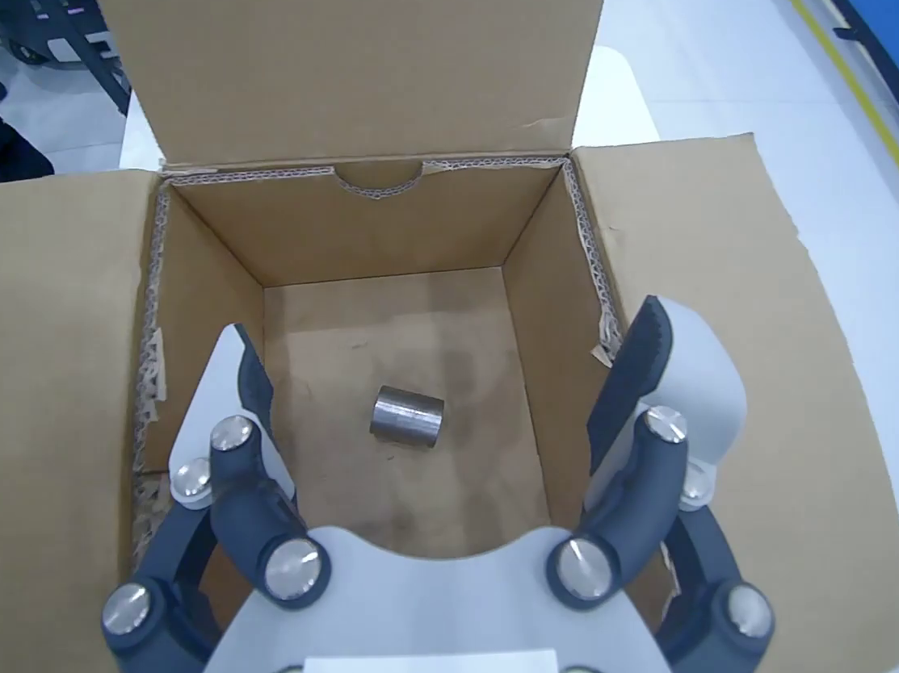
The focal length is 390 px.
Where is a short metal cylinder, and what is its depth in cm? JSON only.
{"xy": [408, 420], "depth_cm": 28.7}
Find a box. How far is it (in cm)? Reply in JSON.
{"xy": [373, 223], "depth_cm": 26.7}
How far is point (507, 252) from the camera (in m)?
0.34
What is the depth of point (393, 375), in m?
0.32
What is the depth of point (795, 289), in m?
0.21
